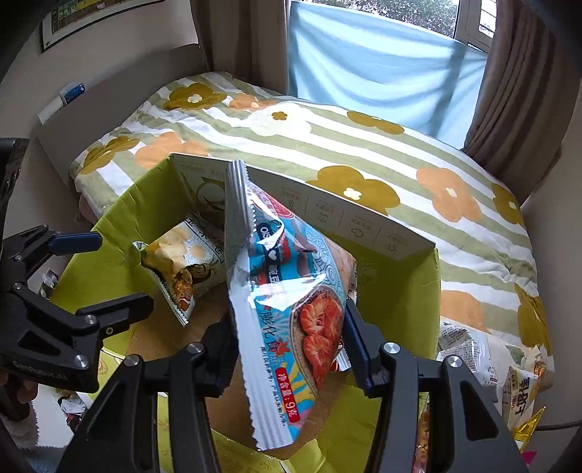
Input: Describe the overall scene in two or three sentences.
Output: A black robotic gripper is holding a colorful snack package with a croissant pictured on it above an open green bag or box with a brown interior. The container sits on a bed with a flower-patterned, striped cover, and more packages lie in and around it. Behind the bed are dark curtains and a window partly covered with light blue fabric.
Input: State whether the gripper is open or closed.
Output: Closed around a package
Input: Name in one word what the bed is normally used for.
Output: Sleeping
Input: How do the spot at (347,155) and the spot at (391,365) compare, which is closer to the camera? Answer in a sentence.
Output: Of the spot at (347,155) and the spot at (391,365), the lower depth value goes to the spot at (391,365).
